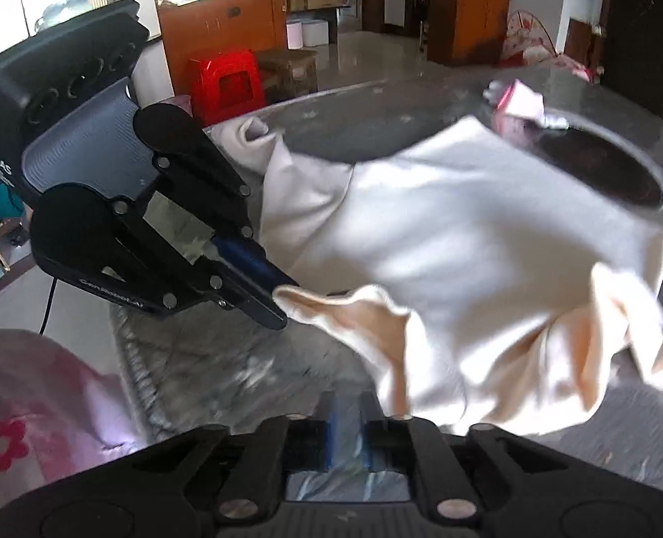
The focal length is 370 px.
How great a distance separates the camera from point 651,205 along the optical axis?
0.338 meters

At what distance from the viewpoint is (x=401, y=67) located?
2949 mm

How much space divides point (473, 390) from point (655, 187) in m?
0.472

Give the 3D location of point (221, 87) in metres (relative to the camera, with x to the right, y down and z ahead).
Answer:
(-0.561, -0.942, 1.683)

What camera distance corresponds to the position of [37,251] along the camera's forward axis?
0.417 ft

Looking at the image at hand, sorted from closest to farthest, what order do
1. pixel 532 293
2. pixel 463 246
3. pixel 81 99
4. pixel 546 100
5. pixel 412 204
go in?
pixel 81 99 < pixel 532 293 < pixel 463 246 < pixel 412 204 < pixel 546 100

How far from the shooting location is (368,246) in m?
0.272

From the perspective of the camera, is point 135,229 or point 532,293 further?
point 532,293

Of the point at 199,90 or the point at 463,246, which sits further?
the point at 199,90

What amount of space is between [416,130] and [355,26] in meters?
4.928

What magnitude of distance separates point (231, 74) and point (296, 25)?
7.489 feet

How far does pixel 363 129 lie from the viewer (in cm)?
43.2

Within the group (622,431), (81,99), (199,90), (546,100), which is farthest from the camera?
(199,90)

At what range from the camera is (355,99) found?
20.09 inches

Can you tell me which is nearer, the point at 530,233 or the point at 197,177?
the point at 197,177

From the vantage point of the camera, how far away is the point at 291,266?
0.264 m

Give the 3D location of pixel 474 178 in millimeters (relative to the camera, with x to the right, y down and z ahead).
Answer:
(138, -92, 339)

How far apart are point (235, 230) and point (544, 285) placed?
215 millimetres

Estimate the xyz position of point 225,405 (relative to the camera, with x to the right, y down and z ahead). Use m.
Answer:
(-0.061, 0.076, 0.194)

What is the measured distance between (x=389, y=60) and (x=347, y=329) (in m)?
3.628

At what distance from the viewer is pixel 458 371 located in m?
0.188

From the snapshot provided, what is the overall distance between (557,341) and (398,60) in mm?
3659

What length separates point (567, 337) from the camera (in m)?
0.186
